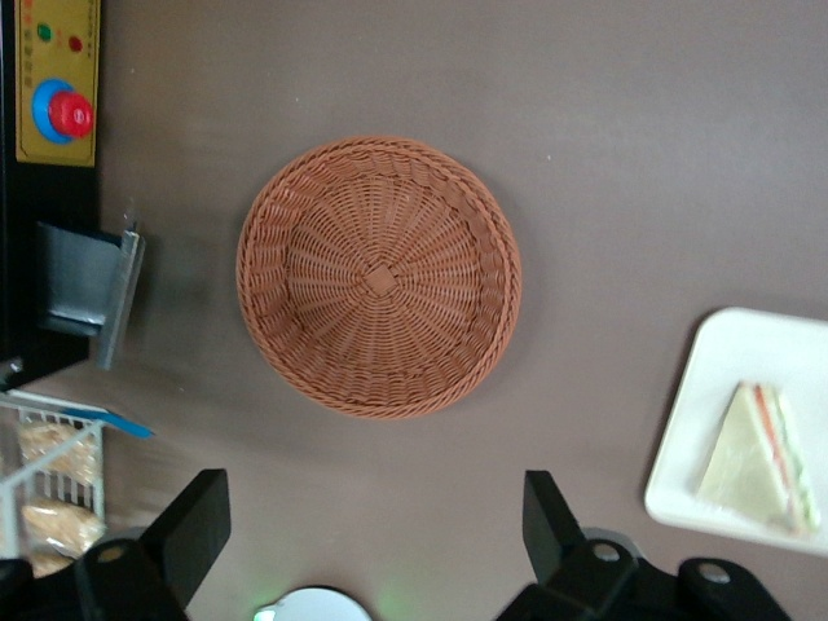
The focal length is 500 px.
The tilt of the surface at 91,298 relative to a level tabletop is 16°.
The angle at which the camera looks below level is 73°.
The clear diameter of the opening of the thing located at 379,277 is 273 mm.
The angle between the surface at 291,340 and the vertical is 35°.
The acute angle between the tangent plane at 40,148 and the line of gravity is 1°.
